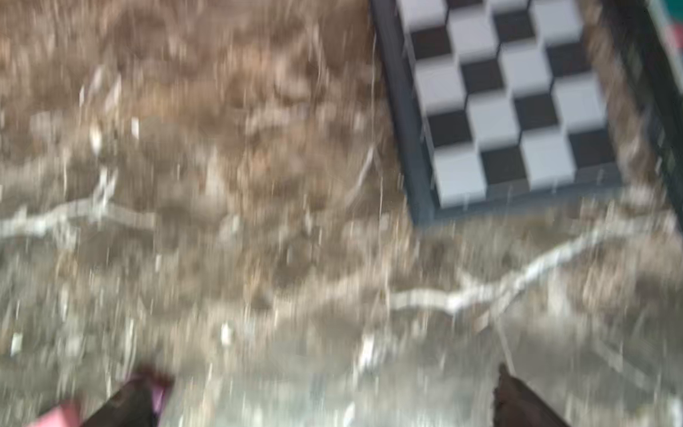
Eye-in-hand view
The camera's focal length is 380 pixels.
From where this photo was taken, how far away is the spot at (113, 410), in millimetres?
About 81 mm from the camera.
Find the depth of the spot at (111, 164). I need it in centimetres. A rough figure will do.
Somewhere near 28 cm.
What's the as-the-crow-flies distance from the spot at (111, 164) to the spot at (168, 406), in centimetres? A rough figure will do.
~17 cm
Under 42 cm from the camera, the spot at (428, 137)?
yes
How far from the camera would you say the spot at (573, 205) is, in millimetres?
Close to 280 mm.
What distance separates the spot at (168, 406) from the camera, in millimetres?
Around 268 mm.
